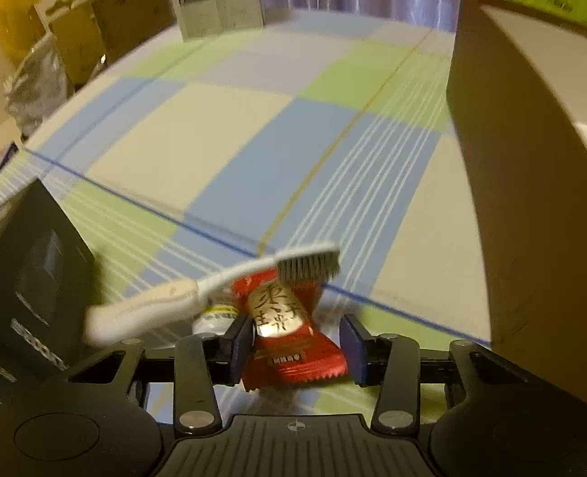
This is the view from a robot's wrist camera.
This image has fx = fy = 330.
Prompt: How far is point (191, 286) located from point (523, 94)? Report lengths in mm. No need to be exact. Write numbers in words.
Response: one hundred ninety-eight millimetres

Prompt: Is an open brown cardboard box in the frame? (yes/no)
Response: yes

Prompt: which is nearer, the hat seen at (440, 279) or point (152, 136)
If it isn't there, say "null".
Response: null

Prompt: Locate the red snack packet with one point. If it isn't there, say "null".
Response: (290, 334)

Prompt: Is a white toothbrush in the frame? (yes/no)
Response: yes

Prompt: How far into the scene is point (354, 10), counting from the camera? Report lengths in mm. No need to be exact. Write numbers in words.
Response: one thousand one hundred sixty-eight millimetres

